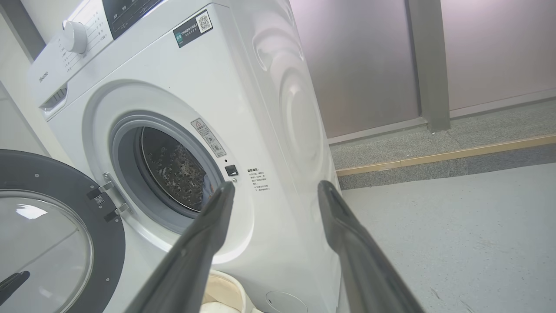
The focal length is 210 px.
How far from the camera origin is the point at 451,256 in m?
0.586

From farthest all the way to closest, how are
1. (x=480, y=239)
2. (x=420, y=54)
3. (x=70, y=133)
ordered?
(x=420, y=54), (x=480, y=239), (x=70, y=133)

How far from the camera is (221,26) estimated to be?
29.6 centimetres

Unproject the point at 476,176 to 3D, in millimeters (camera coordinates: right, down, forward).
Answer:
(788, 87, 813)

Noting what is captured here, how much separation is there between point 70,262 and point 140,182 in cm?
22.4

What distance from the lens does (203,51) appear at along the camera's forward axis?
312 mm

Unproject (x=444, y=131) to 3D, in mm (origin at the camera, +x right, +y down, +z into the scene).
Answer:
(781, -107, 970)

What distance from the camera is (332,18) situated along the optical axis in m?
0.984

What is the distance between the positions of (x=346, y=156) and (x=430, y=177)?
1.167 ft

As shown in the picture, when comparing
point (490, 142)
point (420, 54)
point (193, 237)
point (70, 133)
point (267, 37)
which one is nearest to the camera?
point (193, 237)

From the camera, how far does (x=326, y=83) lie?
1110 millimetres

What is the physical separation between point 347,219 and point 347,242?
0.033ft

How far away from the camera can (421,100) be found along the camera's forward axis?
1.031 metres

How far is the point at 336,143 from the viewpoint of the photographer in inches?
46.98

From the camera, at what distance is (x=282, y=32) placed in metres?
0.502

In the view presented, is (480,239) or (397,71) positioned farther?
(397,71)

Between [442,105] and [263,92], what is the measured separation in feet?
3.241

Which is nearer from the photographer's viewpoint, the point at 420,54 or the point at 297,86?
the point at 297,86

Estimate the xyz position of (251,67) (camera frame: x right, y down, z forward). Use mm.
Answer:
(-39, -140, 345)

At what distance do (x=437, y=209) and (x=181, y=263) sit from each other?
926 mm

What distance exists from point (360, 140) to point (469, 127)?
18.33 inches

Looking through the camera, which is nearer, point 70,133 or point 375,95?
point 70,133

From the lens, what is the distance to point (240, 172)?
15.83 inches
